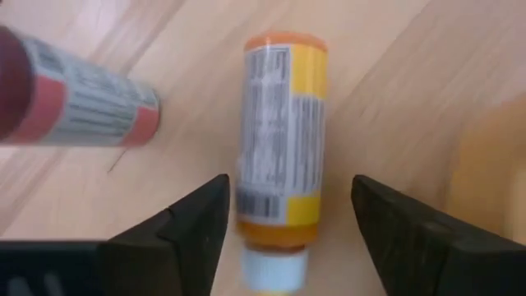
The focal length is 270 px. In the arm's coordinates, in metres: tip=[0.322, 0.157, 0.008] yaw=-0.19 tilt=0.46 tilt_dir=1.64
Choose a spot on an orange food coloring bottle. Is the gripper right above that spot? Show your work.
Orange food coloring bottle: pixel (279, 135)
Spot straight below the gripper: (287, 192)
Error right in the picture: about -0.002 m
Error up in the picture: about 0.022 m
Picture right, in the arm's axes = (cos(yaw), sin(yaw)) = (cos(-0.19), sin(-0.19)) = (0.982, -0.189)
Picture up, in the arm's axes = (-sin(yaw), cos(yaw)) = (0.189, 0.982)
Move = error right * picture right + error up * picture up = -0.002 * (0.982, -0.189) + 0.022 * (0.189, 0.982) = (0.002, 0.022) m
Goal = tip + move = (0.322, 0.157) + (0.002, 0.022) = (0.324, 0.179) m
Length of the move = sqrt(0.002^2 + 0.022^2) = 0.022 m
Lined up (within 0.02 m)? 0.022 >= 0.02, so no
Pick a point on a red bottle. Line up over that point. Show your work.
Red bottle: pixel (78, 98)
Spot straight below the gripper: (287, 192)
Error right in the picture: about -0.068 m
Error up in the picture: about 0.032 m
Picture right, in the arm's axes = (cos(yaw), sin(yaw)) = (cos(-0.19), sin(-0.19)) = (0.982, -0.189)
Picture up, in the arm's axes = (-sin(yaw), cos(yaw)) = (0.189, 0.982)
Move = error right * picture right + error up * picture up = -0.068 * (0.982, -0.189) + 0.032 * (0.189, 0.982) = (-0.061, 0.044) m
Goal = tip + move = (0.322, 0.157) + (-0.061, 0.044) = (0.261, 0.201) m
Length of the move = sqrt((-0.061)^2 + 0.044^2) = 0.075 m
Already lined up (within 0.02 m)? 0.075 >= 0.02, so no
